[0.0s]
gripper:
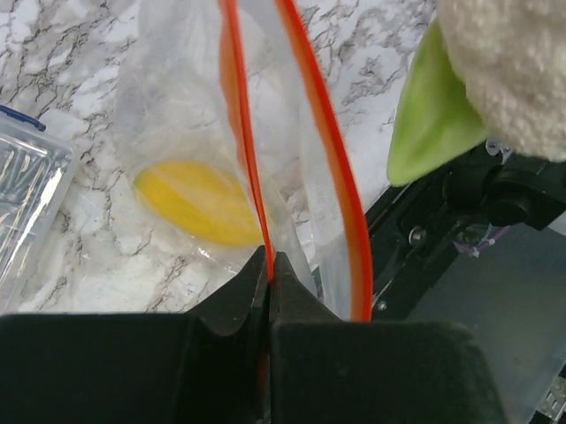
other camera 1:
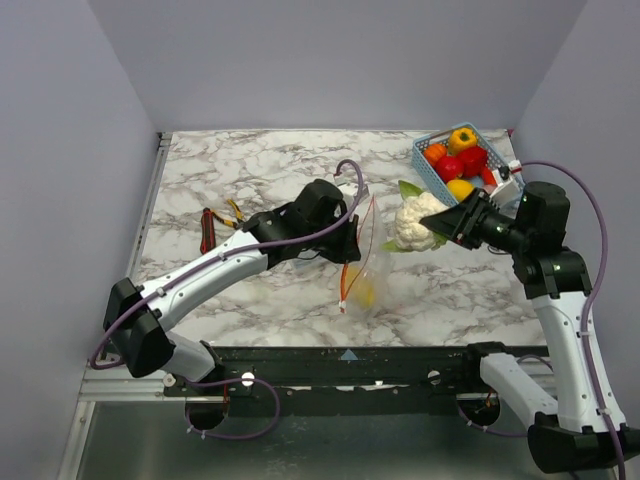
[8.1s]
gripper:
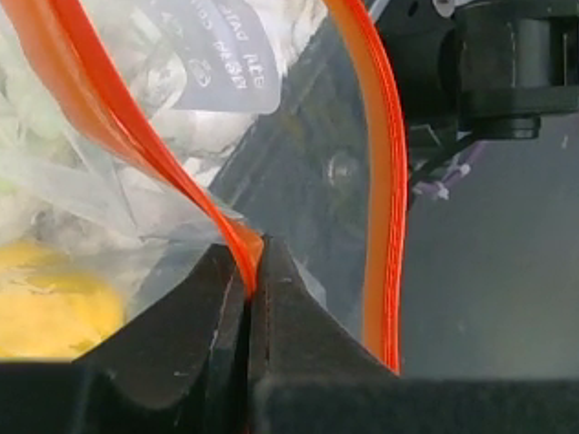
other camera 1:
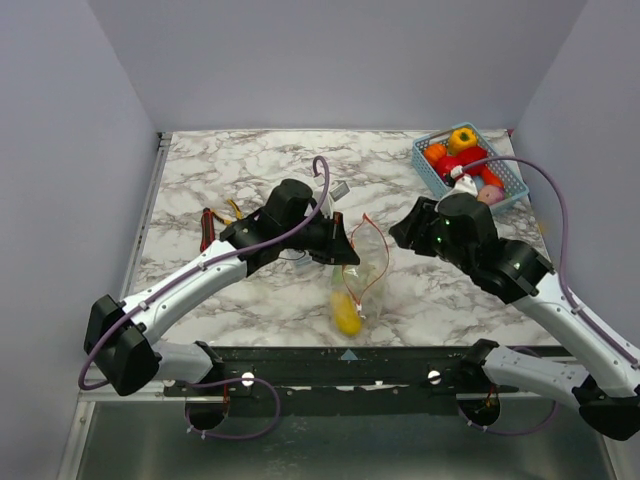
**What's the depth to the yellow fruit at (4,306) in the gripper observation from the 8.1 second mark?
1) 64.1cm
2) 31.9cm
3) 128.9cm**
2

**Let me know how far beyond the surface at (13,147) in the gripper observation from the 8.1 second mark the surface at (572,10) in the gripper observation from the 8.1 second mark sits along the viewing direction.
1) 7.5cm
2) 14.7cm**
1

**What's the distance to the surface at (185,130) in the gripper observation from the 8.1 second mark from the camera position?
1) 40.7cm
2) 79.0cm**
1

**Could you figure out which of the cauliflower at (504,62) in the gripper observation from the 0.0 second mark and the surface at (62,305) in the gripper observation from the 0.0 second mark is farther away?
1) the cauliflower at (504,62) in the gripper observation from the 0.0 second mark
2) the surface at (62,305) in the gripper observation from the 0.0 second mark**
2

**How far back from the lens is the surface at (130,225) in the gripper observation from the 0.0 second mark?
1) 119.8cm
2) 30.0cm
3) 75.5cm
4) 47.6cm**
2

